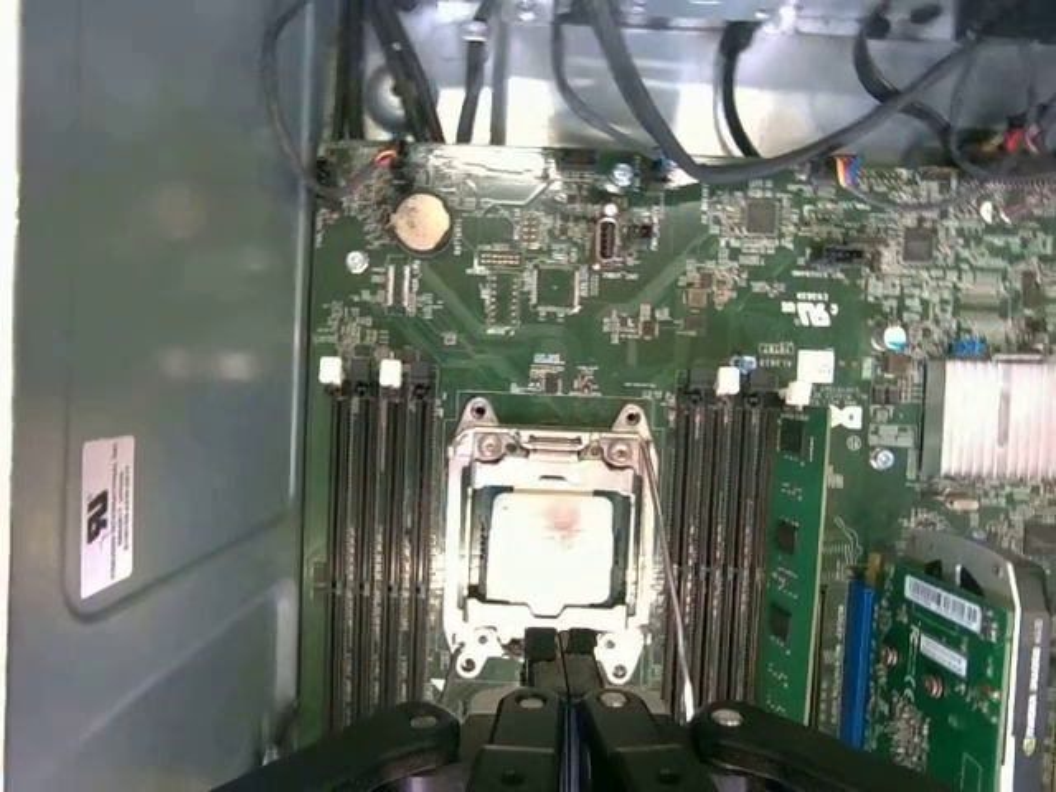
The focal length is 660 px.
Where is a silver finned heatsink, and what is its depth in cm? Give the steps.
Location: (987, 408)
Endpoints: (988, 360), (988, 479)
Apparent span = 479 - 360 = 119 px
Physical span ≈ 4.2 cm
Distance from the camera = focal length * physical span / apparent span = 660 * 4.2 / 119 = 23.3 cm
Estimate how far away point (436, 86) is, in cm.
25.1
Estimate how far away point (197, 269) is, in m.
0.159
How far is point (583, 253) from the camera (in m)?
0.237
